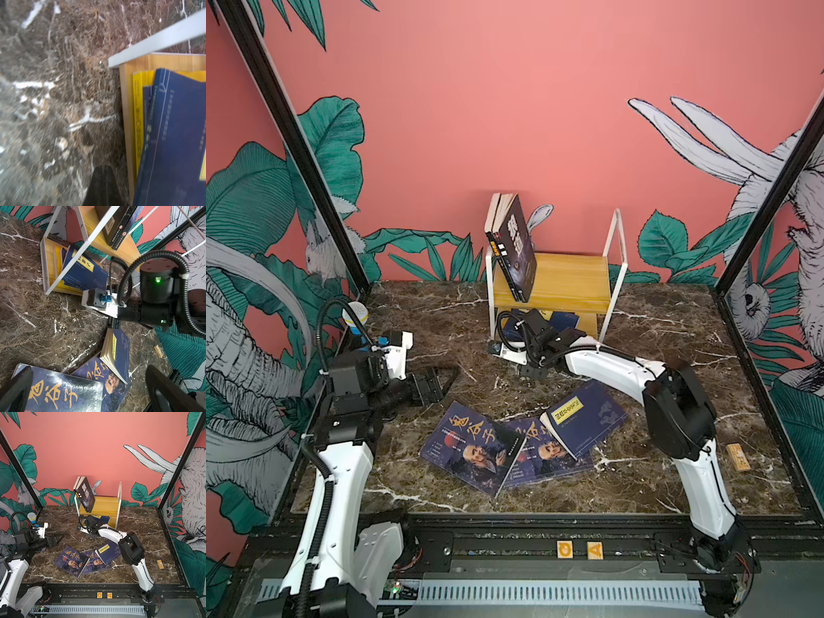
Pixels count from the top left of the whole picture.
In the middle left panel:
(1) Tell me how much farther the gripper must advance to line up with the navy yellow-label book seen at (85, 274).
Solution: 34.2 cm
